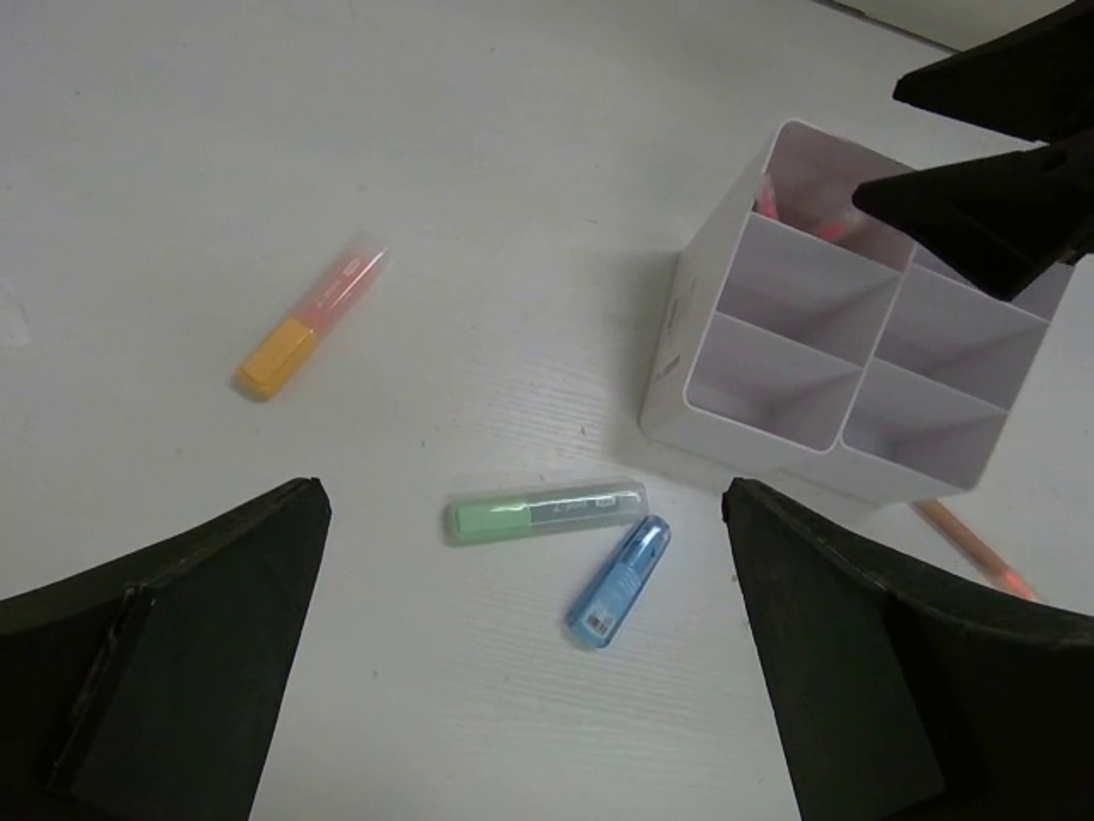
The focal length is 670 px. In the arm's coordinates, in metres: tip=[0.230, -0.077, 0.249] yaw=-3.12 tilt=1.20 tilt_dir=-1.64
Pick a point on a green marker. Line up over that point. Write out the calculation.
Green marker: at (496, 517)
Spot straight below the gripper: (447, 575)
Error right in the picture ≈ 0.025 m
Error up in the picture ≈ 0.030 m
Picture right, in the arm's axes = (cos(yaw), sin(yaw)) = (cos(-3.12), sin(-3.12)) = (-1.000, -0.022)
Picture up, in the arm's axes = (-sin(yaw), cos(yaw)) = (0.022, -1.000)
Move = error right * picture right + error up * picture up = 0.025 * (-1.000, -0.022) + 0.030 * (0.022, -1.000) = (-0.024, -0.031) m
Goal = tip + move = (0.230, -0.077) + (-0.024, -0.031) = (0.206, -0.108) m
Length of the move = sqrt((-0.024)^2 + (-0.031)^2) = 0.039 m
Lined up to begin with (within 0.02 m)? 0.039 >= 0.02, so no
